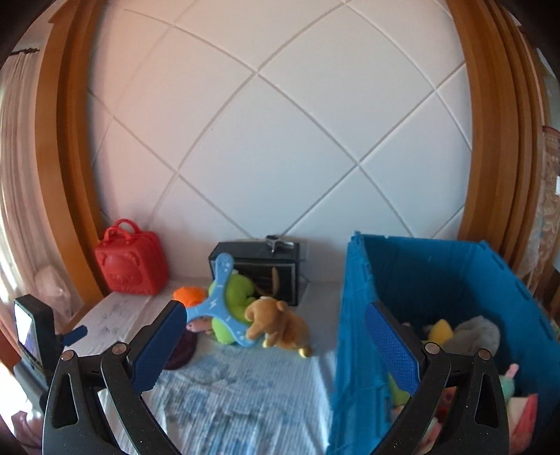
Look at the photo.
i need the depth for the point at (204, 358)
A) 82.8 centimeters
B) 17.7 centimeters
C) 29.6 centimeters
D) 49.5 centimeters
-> D) 49.5 centimeters
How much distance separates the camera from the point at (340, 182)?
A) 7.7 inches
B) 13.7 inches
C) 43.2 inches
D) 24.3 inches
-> D) 24.3 inches
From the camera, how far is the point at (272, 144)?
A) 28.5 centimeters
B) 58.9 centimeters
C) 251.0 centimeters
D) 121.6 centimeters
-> B) 58.9 centimeters
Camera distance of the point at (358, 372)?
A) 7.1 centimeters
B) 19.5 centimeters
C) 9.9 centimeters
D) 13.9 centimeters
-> B) 19.5 centimeters
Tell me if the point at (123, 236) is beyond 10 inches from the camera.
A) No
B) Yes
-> B) Yes
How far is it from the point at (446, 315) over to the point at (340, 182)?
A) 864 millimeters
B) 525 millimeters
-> B) 525 millimeters
